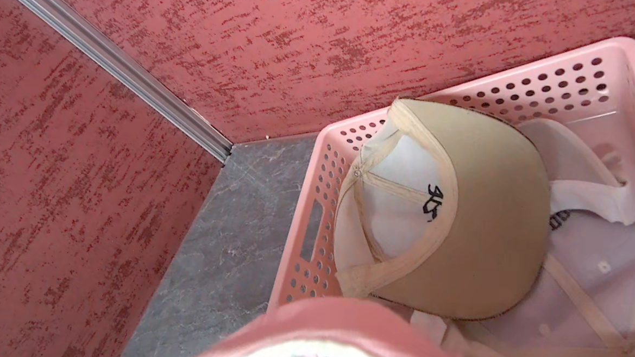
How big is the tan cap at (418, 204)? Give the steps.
Physical size ≈ 22.4 cm
Opposite edges: (342, 188), (547, 232)
Apparent size = √((547 − 342)² + (232 − 188)²) = 210 px
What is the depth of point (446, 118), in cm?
33.9
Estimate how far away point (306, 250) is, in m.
0.408
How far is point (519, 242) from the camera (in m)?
0.313
